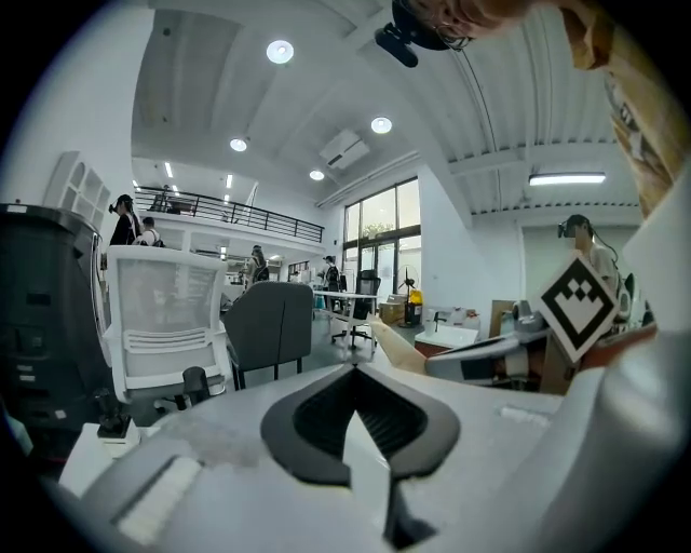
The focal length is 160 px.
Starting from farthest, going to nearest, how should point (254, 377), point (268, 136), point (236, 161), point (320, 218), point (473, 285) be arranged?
point (320, 218) → point (236, 161) → point (268, 136) → point (473, 285) → point (254, 377)

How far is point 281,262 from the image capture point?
648.6 cm

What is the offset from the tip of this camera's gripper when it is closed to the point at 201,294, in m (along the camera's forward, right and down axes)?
(0.376, -0.563, 0.002)

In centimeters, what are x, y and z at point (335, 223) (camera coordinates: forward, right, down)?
(607.4, -53.2, -219.5)

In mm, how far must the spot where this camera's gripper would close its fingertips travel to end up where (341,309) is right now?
2256

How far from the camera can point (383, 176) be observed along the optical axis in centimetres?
455.8

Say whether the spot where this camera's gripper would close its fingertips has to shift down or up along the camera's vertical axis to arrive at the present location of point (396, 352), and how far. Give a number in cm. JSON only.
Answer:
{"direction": "down", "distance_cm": 3.7}

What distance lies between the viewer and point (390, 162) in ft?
12.91

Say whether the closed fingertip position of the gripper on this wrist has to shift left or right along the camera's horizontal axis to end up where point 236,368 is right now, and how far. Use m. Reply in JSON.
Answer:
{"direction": "left", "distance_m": 0.504}

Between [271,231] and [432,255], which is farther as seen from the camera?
[271,231]

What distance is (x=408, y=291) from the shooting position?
3763mm

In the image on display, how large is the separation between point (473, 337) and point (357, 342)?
1598 millimetres

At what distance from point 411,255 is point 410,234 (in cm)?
57.9

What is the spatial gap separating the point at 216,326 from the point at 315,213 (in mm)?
6639

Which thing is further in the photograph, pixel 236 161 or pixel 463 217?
pixel 236 161

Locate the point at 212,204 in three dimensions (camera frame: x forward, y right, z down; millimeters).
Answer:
(4091, -4464, -2450)

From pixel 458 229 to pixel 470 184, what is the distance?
1.40 m

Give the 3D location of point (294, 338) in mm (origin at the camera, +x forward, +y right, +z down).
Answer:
(731, -263, 284)

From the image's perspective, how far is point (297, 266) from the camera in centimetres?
671.0

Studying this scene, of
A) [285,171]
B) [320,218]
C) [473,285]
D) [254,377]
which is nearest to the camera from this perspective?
[254,377]

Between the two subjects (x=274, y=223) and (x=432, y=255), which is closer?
(x=432, y=255)

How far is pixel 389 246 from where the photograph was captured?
15.609 ft

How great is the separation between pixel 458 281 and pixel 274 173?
658.2 centimetres

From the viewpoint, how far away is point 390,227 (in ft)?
15.48

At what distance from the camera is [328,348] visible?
2.05 metres

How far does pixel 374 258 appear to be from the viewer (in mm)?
5078

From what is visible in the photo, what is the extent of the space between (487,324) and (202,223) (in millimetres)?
8063
